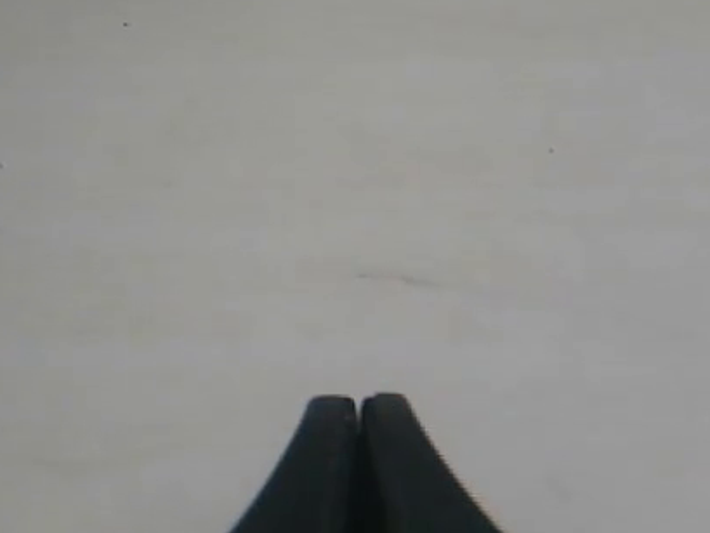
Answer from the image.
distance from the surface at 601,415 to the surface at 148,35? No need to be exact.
22 cm

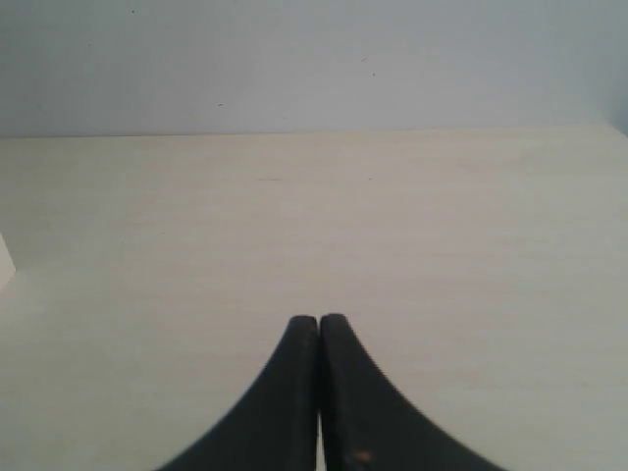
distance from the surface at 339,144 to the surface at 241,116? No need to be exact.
15 cm

